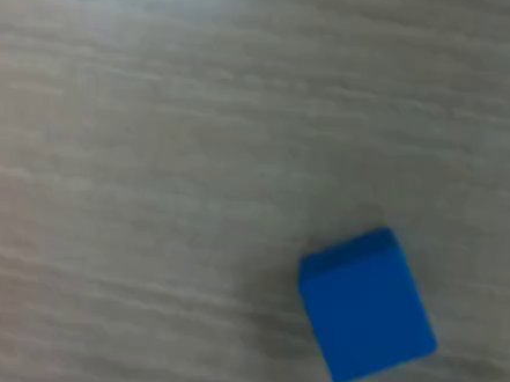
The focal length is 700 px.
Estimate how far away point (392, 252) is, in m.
0.159
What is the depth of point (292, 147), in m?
0.183
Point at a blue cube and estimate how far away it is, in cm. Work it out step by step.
Pixel: (366, 310)
Opposite edges: (341, 244), (386, 367)
Apparent size = √((386 - 341)² + (367 - 244)²) = 131 px
Actual size ≈ 3.2 cm
Distance = focal length · actual size / apparent size = 700 · 3.2 / 131 = 17.1 cm
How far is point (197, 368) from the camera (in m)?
0.190
